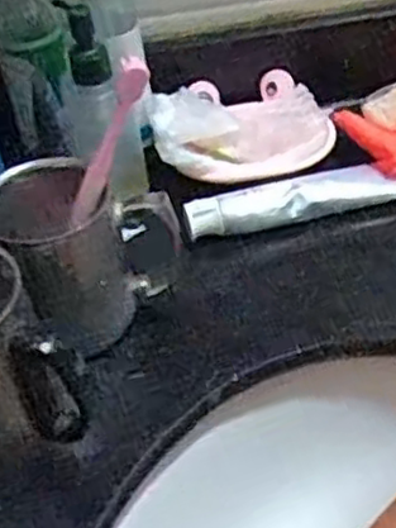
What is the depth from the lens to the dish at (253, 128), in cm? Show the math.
Opposite edges: (153, 142), (330, 117)
Physical size across the line of sight ≈ 14.0 cm
Apparent size = √((330 - 153)² + (142 - 117)²) = 179 px
Focal length ≈ 840 px
Depth = focal length × physical size / apparent size = 840 × 14.0 / 179 = 65.7 cm
